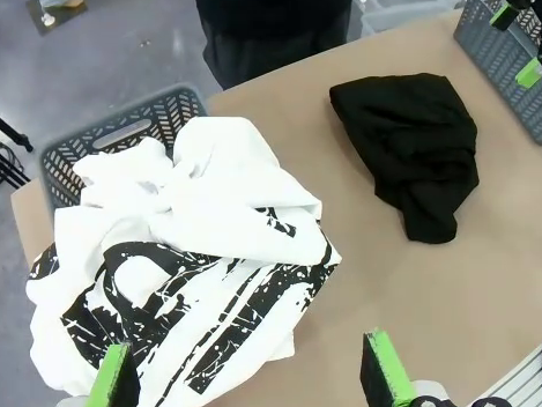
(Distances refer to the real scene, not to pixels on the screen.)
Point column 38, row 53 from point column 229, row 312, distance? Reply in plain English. Approximately 197.8 centimetres.
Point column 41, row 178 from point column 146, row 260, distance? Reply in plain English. Approximately 21.8 centimetres.
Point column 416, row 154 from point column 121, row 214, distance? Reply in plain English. Approximately 41.3 centimetres.
